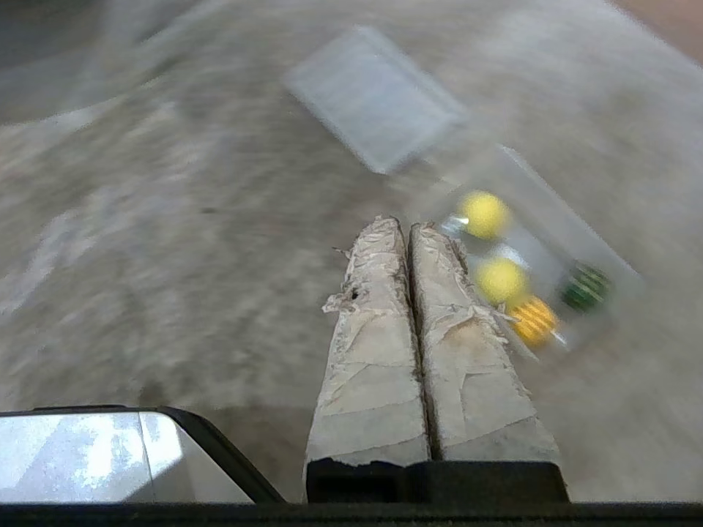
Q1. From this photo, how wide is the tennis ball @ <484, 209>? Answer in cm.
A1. 7.0 centimetres.

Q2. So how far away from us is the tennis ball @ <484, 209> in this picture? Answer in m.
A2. 0.666 metres.

